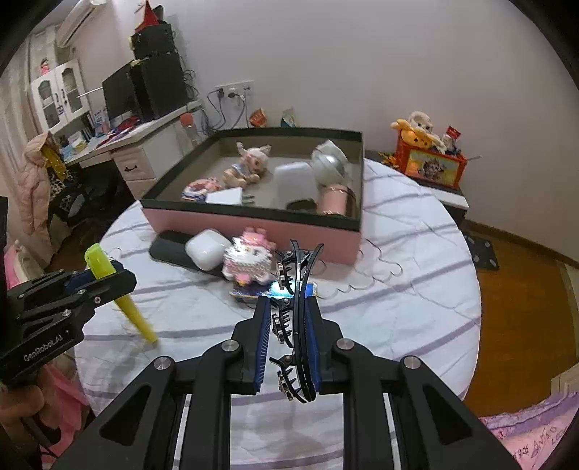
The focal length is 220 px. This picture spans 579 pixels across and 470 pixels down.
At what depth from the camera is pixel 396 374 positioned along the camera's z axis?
0.063m

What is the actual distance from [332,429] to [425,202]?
30.6 cm

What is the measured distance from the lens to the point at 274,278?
204mm

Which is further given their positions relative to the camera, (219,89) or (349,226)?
(219,89)

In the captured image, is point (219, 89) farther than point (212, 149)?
Yes

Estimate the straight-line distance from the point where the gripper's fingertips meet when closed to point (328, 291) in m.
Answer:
0.087

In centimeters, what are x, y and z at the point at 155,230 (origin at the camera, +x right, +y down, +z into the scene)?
(-19.0, -2.7, 28.8)

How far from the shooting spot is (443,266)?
20.5 centimetres

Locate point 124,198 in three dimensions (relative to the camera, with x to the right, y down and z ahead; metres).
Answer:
(-1.387, -0.428, 1.530)

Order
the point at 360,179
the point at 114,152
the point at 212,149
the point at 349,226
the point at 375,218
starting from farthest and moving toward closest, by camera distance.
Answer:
1. the point at 114,152
2. the point at 212,149
3. the point at 375,218
4. the point at 360,179
5. the point at 349,226

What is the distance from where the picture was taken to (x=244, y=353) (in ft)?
0.240

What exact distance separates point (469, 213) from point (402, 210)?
134.0cm

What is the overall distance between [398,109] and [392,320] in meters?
1.116

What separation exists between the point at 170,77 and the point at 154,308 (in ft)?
4.232

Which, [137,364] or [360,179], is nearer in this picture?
[137,364]

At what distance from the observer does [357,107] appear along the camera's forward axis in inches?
36.35

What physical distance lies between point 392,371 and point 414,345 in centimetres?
12.5

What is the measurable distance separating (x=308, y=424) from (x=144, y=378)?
5.20 inches

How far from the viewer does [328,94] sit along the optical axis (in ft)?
3.011

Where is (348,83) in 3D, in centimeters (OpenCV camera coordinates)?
(31.1, -80.6, 84.1)

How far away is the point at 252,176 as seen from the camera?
32.7cm

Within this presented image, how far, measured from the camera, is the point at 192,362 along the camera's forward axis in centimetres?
6.9

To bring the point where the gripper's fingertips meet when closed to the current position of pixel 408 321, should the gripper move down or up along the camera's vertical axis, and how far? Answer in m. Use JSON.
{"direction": "down", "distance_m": 0.031}

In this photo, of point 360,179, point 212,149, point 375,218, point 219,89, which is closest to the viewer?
point 360,179

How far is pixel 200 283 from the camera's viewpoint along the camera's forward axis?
0.744ft

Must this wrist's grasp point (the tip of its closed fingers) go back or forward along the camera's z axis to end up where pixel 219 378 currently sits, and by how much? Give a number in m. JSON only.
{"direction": "back", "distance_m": 0.071}

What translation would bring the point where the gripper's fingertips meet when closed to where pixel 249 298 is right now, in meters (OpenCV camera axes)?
(-0.034, 0.010, 0.072)
